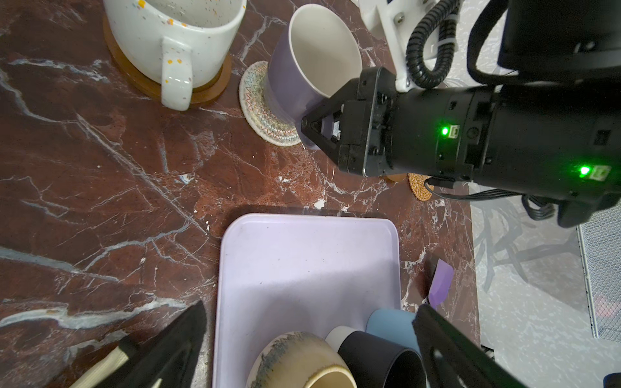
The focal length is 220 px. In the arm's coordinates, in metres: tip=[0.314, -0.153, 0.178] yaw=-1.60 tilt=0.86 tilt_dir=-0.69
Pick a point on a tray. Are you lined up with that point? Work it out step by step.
Tray: pixel (302, 262)
Spot straight below the gripper: (217, 271)
Error right in the image ≈ 0.109 m
Error up in the image ≈ -0.001 m
Image right, in the arm's axes = (cos(yaw), sin(yaw)) = (cos(-1.60), sin(-1.60)) = (-0.029, -1.000)
Image up, in the arm's axes = (-sin(yaw), cos(yaw)) = (1.000, -0.029)
Move = error right × image right + error up × image up = 0.109 × (-0.029, -1.000) + (-0.001) × (1.000, -0.029) = (-0.004, -0.109) m
New position = tip + move = (0.314, -0.153) + (-0.004, -0.109) = (0.310, -0.262) m
Distance to move = √((-0.004)² + (-0.109)²) = 0.109 m
Lined up (within 0.02 m)? 0.109 ≥ 0.02, so no
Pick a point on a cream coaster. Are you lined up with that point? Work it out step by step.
Cream coaster: pixel (259, 111)
Spot straight below the gripper: (217, 271)
Error right in the image ≈ 0.037 m
Error up in the image ≈ 0.174 m
Image right, in the arm's axes = (cos(yaw), sin(yaw)) = (cos(-1.60), sin(-1.60)) = (-0.029, -1.000)
Image up, in the arm's axes = (-sin(yaw), cos(yaw)) = (1.000, -0.029)
Move = error right × image right + error up × image up = 0.037 × (-0.029, -1.000) + 0.174 × (1.000, -0.029) = (0.173, -0.042) m
New position = tip + move = (0.314, -0.153) + (0.173, -0.042) = (0.487, -0.195) m
Distance to move = √(0.173² + (-0.042)²) = 0.178 m
Lined up (within 0.02 m)? 0.178 ≥ 0.02, so no
